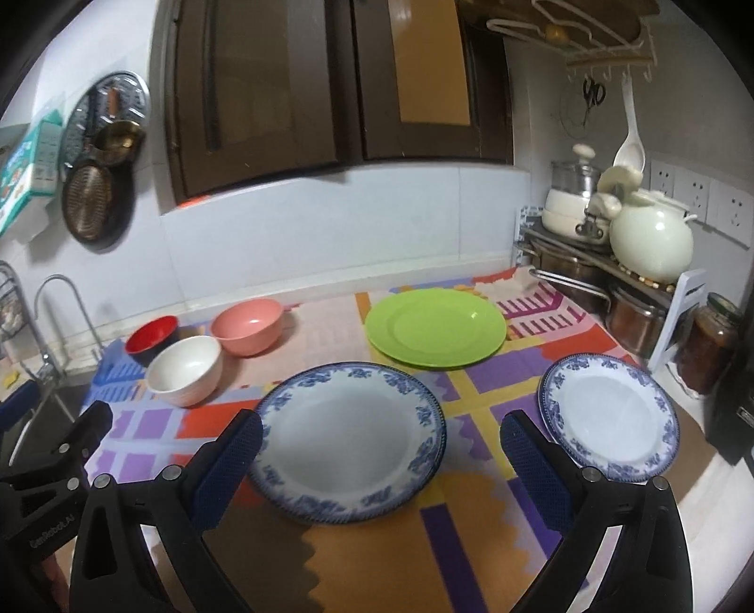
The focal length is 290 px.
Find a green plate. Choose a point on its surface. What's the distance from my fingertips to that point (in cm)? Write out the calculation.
Where the fingertips would meet: pixel (384, 404), depth ≈ 12.9 cm
Green plate: pixel (436, 328), depth ≈ 45.3 cm
Forward = object depth - fingertip depth = 45.3 - 12.9 = 32.4 cm
Right of the fingertips ≈ 8.4 cm
Down from the fingertips ≈ -3.0 cm
Straight-line distance = √(forward² + right² + down²) = √(32.4² + 8.4² + (-3.0)²) = 33.6 cm
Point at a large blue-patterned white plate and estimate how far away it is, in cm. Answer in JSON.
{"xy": [354, 435], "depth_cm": 29.6}
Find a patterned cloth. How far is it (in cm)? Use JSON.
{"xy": [470, 543], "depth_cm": 18.2}
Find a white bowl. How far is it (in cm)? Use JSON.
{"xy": [184, 373], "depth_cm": 37.0}
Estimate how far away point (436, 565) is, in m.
0.169
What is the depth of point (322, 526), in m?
0.206
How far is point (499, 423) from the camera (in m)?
0.290
